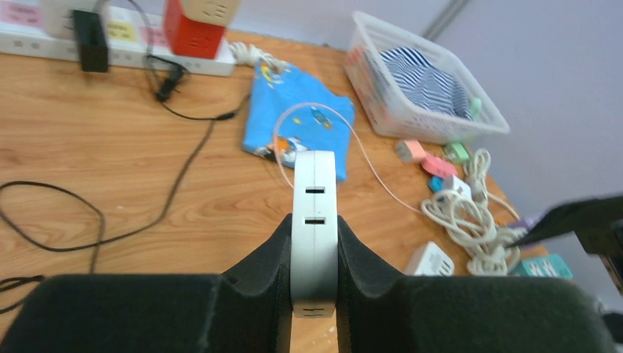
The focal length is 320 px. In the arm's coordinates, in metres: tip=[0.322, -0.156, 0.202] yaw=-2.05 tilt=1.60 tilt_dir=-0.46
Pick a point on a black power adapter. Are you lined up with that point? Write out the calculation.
Black power adapter: at (89, 32)
Where the gripper would land if lowered straight down: (213, 329)
Offset right in the picture ≈ -0.195 m
Offset up in the picture ≈ 0.221 m
Picture right, in the arm's axes = (cos(yaw), sin(yaw)) = (cos(-2.05), sin(-2.05)) = (-0.461, -0.887)
Picture up, in the arm's axes = (-sin(yaw), cos(yaw)) = (0.887, -0.461)
Move = offset right * picture right + offset up * picture up = -0.195 * (-0.461, -0.887) + 0.221 * (0.887, -0.461) = (0.286, 0.071) m
Goal = tip + move = (0.322, -0.156) + (0.286, 0.071) = (0.608, -0.085) m
Distance to move = sqrt(0.286^2 + 0.071^2) = 0.295 m
Lined up (within 0.02 m)? 0.295 >= 0.02, so no
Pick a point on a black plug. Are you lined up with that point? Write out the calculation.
Black plug: at (175, 71)
Where the gripper would land if lowered straight down: (213, 329)
Offset right in the picture ≈ -0.124 m
Offset up in the picture ≈ 0.283 m
Picture right, in the arm's axes = (cos(yaw), sin(yaw)) = (cos(-2.05), sin(-2.05)) = (-0.461, -0.887)
Picture up, in the arm's axes = (-sin(yaw), cos(yaw)) = (0.887, -0.461)
Move = offset right * picture right + offset up * picture up = -0.124 * (-0.461, -0.887) + 0.283 * (0.887, -0.461) = (0.308, -0.020) m
Goal = tip + move = (0.322, -0.156) + (0.308, -0.020) = (0.630, -0.176) m
Distance to move = sqrt(0.308^2 + (-0.020)^2) = 0.309 m
Lined up (within 0.02 m)? 0.309 >= 0.02, so no
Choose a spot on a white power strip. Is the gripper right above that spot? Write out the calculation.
White power strip: at (24, 40)
Where the gripper would land if lowered straight down: (213, 329)
Offset right in the picture ≈ -0.256 m
Offset up in the picture ≈ 0.226 m
Picture right, in the arm's axes = (cos(yaw), sin(yaw)) = (cos(-2.05), sin(-2.05)) = (-0.461, -0.887)
Picture up, in the arm's axes = (-sin(yaw), cos(yaw)) = (0.887, -0.461)
Move = offset right * picture right + offset up * picture up = -0.256 * (-0.461, -0.887) + 0.226 * (0.887, -0.461) = (0.318, 0.123) m
Goal = tip + move = (0.322, -0.156) + (0.318, 0.123) = (0.640, -0.033) m
Distance to move = sqrt(0.318^2 + 0.123^2) = 0.341 m
Lined up (within 0.02 m)? 0.341 >= 0.02, so no
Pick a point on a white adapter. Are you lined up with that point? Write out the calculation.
White adapter: at (431, 262)
Where the gripper would land if lowered straight down: (213, 329)
Offset right in the picture ≈ 0.259 m
Offset up in the picture ≈ 0.116 m
Picture right, in the arm's axes = (cos(yaw), sin(yaw)) = (cos(-2.05), sin(-2.05)) = (-0.461, -0.887)
Picture up, in the arm's axes = (-sin(yaw), cos(yaw)) = (0.887, -0.461)
Move = offset right * picture right + offset up * picture up = 0.259 * (-0.461, -0.887) + 0.116 * (0.887, -0.461) = (-0.017, -0.283) m
Goal = tip + move = (0.322, -0.156) + (-0.017, -0.283) = (0.305, -0.439) m
Distance to move = sqrt((-0.017)^2 + (-0.283)^2) = 0.284 m
Lined up (within 0.02 m)? 0.284 >= 0.02, so no
